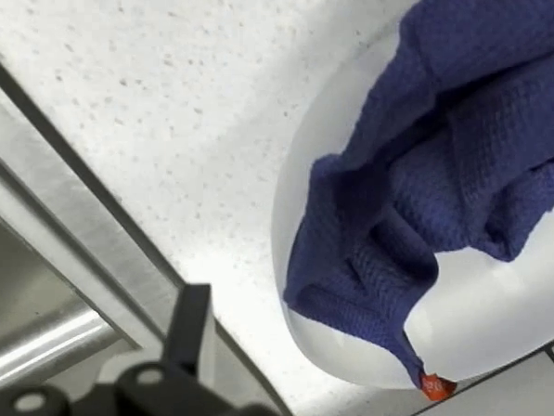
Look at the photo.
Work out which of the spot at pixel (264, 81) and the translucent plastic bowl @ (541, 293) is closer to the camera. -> spot at pixel (264, 81)
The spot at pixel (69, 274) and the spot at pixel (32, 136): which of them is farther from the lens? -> spot at pixel (69, 274)
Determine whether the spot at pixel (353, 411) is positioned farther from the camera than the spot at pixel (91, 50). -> Yes.
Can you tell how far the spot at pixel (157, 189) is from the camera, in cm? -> 33.3
